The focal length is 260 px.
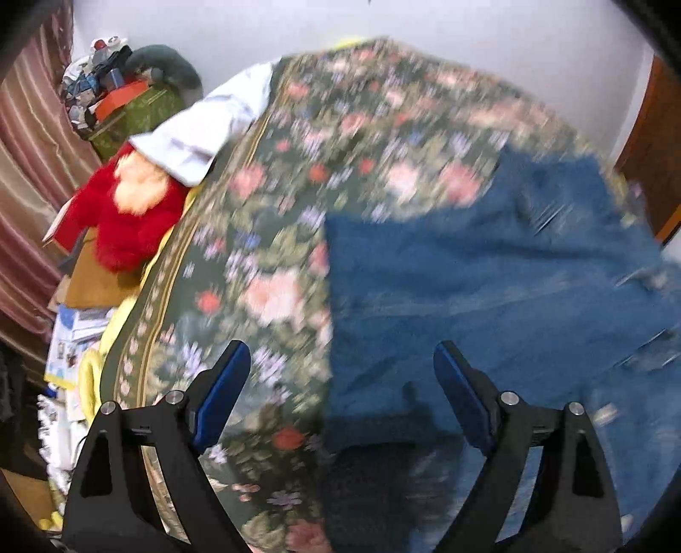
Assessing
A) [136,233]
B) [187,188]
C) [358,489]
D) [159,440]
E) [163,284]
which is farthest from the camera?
[187,188]

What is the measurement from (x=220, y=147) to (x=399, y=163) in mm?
297

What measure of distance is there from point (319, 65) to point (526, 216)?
21.62 inches

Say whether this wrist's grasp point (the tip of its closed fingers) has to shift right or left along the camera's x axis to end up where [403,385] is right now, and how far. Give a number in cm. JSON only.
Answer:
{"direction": "right", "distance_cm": 4.6}

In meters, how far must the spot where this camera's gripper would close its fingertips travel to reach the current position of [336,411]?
0.082

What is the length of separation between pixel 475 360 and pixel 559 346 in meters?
0.079

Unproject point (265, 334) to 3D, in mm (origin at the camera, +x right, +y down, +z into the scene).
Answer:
(-61, 49, 200)

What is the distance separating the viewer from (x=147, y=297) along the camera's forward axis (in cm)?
20.3

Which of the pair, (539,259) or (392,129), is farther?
(392,129)

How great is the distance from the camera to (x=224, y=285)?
0.213 metres

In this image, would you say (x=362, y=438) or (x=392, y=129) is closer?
(x=362, y=438)

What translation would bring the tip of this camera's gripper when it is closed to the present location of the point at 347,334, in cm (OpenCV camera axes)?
(0.5, 1.3, 7.0)

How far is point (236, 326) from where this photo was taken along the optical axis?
0.643 ft

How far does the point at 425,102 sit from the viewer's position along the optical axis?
430 millimetres

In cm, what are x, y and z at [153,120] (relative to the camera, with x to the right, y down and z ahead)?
(-95.6, -77.8, 89.0)

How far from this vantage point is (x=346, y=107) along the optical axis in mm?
402

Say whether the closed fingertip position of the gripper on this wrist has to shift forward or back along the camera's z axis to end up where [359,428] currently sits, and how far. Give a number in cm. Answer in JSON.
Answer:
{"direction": "forward", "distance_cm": 3.8}

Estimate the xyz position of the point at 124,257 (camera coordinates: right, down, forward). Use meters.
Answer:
(-0.321, -0.025, 0.288)

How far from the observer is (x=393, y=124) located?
34.8 cm

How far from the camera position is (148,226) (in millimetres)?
313

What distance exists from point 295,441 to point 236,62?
1.592 metres

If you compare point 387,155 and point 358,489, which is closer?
point 358,489

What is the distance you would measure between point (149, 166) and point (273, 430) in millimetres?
428

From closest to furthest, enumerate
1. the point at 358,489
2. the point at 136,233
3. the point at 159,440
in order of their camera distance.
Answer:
1. the point at 159,440
2. the point at 358,489
3. the point at 136,233

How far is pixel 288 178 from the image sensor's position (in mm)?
297

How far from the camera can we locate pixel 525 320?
0.590ft

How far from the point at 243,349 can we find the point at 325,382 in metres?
0.107
